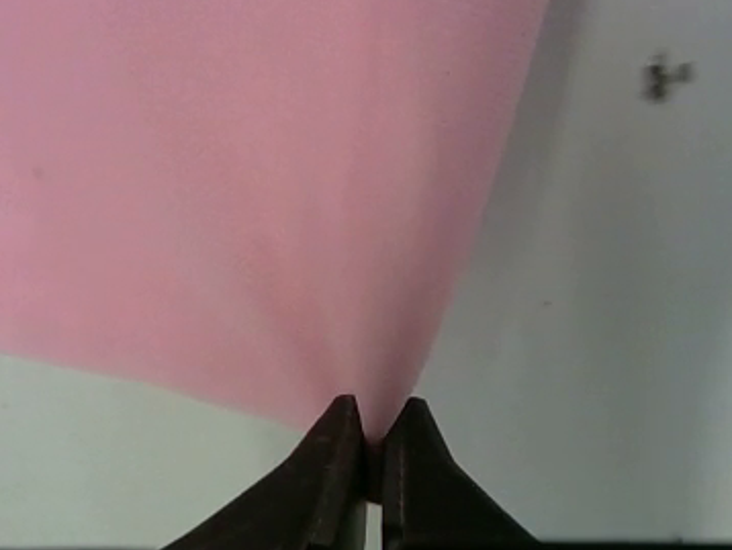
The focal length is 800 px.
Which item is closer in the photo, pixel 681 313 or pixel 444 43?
pixel 444 43

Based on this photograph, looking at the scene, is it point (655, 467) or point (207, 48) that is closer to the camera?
point (207, 48)

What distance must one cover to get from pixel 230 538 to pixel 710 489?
0.158m

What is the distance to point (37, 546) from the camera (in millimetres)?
246

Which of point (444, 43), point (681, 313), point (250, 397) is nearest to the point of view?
point (444, 43)

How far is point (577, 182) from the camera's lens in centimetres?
17.4

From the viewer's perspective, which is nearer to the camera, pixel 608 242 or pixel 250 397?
pixel 608 242

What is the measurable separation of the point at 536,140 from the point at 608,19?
1.09 inches

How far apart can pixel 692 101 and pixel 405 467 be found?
0.105m

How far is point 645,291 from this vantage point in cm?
18.1

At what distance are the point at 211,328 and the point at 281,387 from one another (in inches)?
0.89

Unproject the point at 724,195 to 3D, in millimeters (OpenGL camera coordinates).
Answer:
(78, 17, -170)

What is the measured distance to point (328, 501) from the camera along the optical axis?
9.5cm

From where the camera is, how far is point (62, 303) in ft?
0.674

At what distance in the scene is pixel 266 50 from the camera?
0.555 feet

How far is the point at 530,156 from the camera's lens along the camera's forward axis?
0.174m

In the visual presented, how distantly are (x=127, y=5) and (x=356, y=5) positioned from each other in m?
0.049

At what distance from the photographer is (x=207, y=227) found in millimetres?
187

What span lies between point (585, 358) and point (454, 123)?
0.221 ft

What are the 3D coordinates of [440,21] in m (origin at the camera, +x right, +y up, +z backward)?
(0.014, 0.048, -0.155)

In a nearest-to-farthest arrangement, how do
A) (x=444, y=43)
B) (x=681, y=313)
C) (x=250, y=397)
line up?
1. (x=444, y=43)
2. (x=681, y=313)
3. (x=250, y=397)

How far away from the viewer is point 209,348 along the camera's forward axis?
201 millimetres

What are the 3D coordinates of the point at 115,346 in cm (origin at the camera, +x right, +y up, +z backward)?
(-6.4, -1.9, -20.8)
